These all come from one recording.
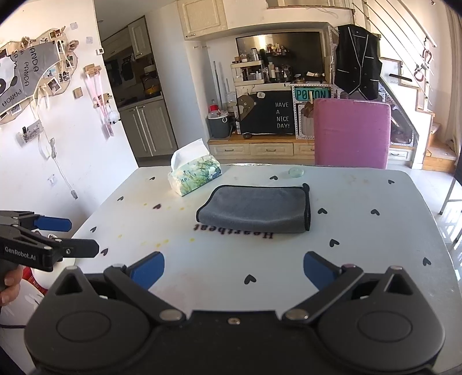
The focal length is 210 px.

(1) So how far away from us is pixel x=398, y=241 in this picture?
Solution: Around 41.4 centimeters.
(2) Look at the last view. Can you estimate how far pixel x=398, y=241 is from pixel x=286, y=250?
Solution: Around 29.4 centimeters.
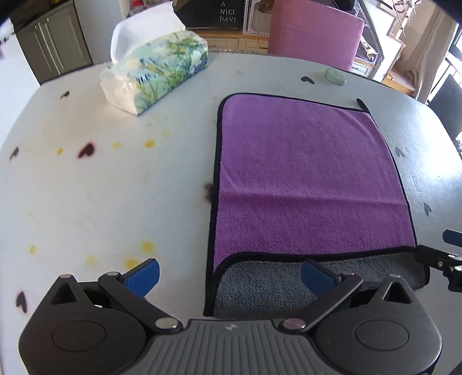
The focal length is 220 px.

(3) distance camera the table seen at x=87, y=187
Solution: Around 23.0 centimeters.
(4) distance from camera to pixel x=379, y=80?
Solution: Around 160.5 centimeters.
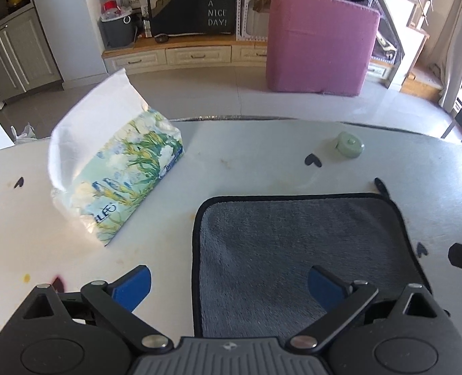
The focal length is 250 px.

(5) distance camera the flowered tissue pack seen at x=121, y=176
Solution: Around 26.8 centimeters.
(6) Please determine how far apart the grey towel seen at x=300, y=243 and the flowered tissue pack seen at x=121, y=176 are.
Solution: Around 22.4 centimeters.
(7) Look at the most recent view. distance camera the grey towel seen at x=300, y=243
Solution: Around 28.9 centimeters.
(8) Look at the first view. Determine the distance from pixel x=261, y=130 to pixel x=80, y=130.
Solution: Around 179.9 centimeters.
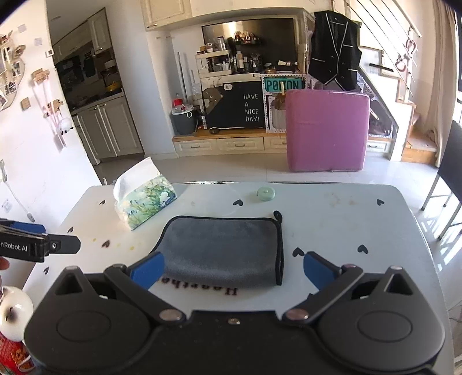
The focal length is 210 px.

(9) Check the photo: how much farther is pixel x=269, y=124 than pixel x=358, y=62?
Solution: Around 65.8 centimeters.
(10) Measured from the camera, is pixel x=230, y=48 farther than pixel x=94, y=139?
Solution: No.
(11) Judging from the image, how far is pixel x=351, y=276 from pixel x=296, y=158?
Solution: Around 185.6 centimeters.
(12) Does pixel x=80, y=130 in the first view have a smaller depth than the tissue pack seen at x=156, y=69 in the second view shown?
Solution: No.
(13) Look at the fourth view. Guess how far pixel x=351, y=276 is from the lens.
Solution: Around 7.4 centimeters.
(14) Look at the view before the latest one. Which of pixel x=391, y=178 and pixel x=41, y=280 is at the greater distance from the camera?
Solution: Pixel x=391, y=178.
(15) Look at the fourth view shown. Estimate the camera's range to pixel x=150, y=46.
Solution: Around 155.5 centimeters.
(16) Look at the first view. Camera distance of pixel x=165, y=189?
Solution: Around 77.7 centimeters.
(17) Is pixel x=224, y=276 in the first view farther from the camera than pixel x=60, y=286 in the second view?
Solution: Yes.
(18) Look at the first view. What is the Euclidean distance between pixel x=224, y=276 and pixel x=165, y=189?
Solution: Around 45.9 centimeters.
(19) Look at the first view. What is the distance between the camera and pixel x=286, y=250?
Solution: Around 47.3 centimeters.
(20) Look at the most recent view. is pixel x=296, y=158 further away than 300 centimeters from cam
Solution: No.
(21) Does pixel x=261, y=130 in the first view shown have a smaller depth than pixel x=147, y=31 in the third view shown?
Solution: No.
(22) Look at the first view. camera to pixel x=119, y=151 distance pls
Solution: Around 130.7 centimeters.
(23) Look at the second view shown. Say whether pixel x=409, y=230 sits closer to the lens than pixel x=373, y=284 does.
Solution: No.
